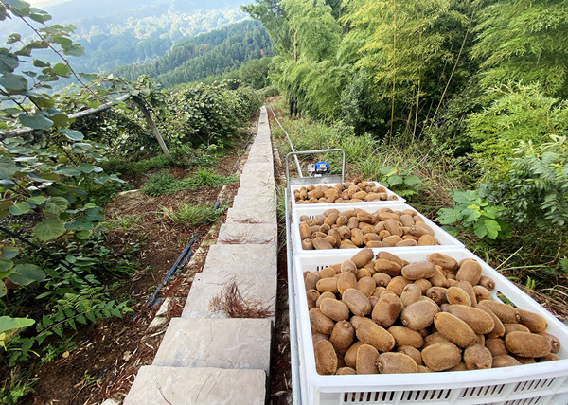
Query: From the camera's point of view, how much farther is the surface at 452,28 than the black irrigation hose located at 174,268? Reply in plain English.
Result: Roughly 75.8 centimetres farther from the camera.
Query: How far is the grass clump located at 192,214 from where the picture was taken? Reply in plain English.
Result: The depth is 152.1 centimetres.
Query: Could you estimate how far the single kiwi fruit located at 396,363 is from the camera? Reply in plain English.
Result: I'd estimate 42.5 centimetres.
